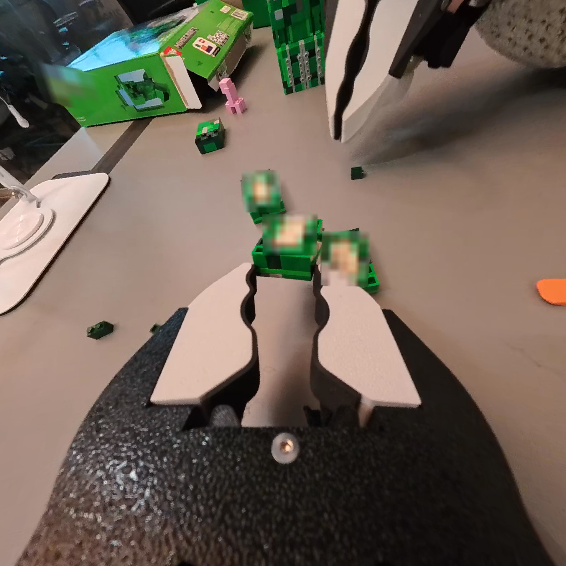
Tell me which of the small dark green brick near (358, 173) and the tall green brick build near (300, 55) is more distant from the lens.
the tall green brick build
Give me the range from the camera to the green box near (131, 82). No need to be exact.
38 cm
closer to camera: the spot at pixel (246, 260) or the grey table near (429, 245)?
the grey table near (429, 245)
